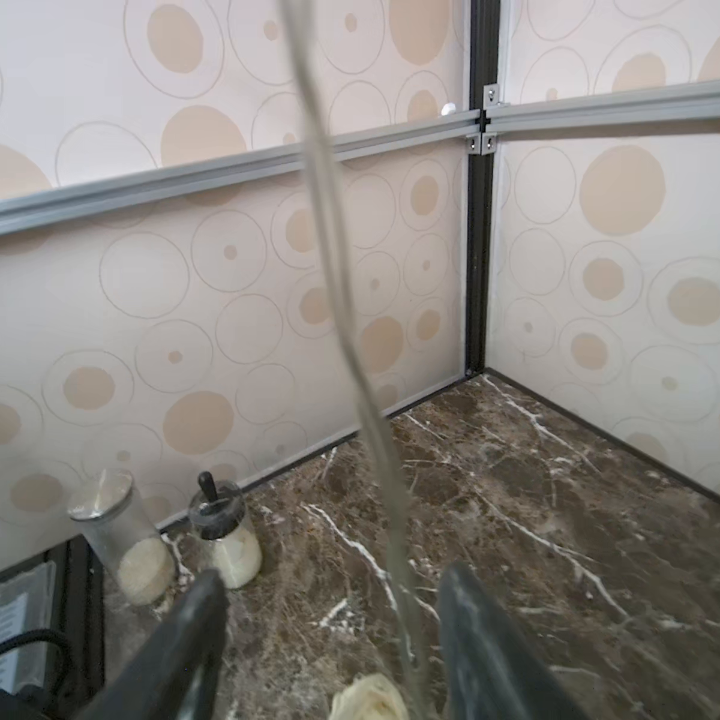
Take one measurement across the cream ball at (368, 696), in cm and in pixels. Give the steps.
Physical size ≈ 6.4 cm
Edges: (334, 696), (402, 696)
Size in pixels = 402 − 334 = 68 px
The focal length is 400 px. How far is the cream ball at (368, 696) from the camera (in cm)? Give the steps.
Depth = focal length × physical size ÷ size in pixels = 400 × 6.4 ÷ 68 = 37.6 cm
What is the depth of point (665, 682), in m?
0.36
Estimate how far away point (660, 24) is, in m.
0.43
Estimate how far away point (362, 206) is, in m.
0.62
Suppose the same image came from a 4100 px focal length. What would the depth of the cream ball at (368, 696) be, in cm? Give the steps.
Depth = focal length × physical size ÷ size in pixels = 4100 × 6.4 ÷ 68 = 385.9 cm
